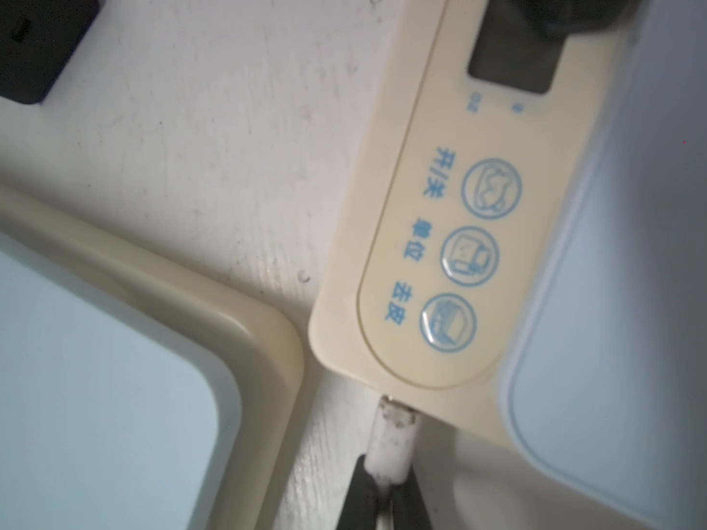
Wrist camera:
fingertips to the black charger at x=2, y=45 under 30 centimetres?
Yes
